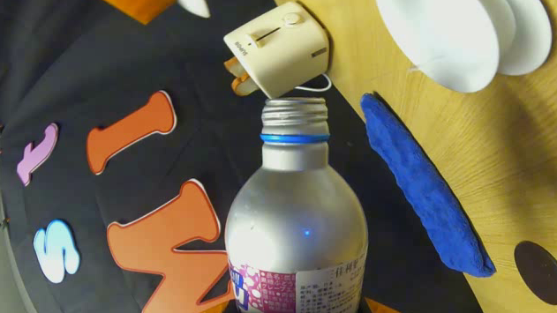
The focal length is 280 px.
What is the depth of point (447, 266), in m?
0.46
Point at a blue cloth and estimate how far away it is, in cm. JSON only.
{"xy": [432, 198], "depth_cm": 38.9}
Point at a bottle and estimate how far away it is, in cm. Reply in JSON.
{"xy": [295, 220], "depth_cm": 9.2}
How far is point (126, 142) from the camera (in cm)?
60.4
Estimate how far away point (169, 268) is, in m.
0.55
